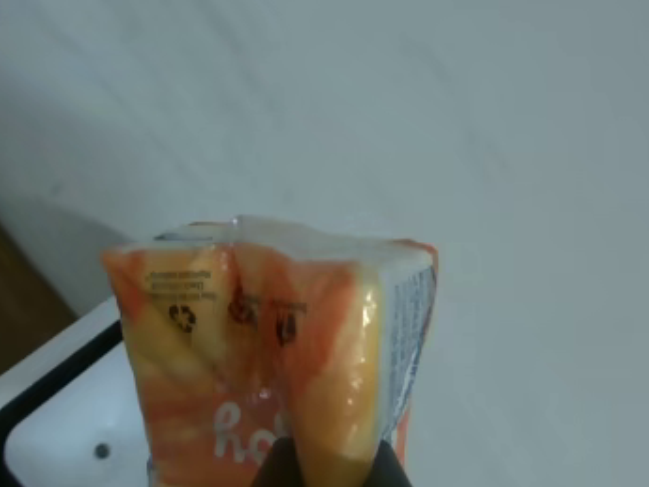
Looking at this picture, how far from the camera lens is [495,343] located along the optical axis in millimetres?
250

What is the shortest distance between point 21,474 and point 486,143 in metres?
0.185

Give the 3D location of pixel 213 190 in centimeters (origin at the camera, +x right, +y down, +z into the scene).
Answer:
(-4.7, -2.2, 26.2)

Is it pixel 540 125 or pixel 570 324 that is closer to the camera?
pixel 540 125

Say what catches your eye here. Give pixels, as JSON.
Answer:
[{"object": "orange pack", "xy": [279, 345]}]

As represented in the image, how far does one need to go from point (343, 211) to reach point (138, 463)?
120 mm

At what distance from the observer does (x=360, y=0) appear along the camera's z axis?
21.7 centimetres

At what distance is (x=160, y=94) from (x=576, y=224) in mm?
172

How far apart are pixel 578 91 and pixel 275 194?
0.398 feet

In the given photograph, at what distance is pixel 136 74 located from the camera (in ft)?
0.832

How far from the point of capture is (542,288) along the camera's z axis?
23.7 centimetres

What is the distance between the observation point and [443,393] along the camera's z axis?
0.876 ft

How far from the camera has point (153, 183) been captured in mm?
270

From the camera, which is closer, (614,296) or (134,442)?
(134,442)

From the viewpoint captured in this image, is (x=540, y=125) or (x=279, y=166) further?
(x=279, y=166)

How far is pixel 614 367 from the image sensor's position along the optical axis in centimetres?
24.0

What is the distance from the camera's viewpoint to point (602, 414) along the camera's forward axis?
248 millimetres

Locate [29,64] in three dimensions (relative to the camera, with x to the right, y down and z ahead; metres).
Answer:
(-0.129, -0.078, 0.267)
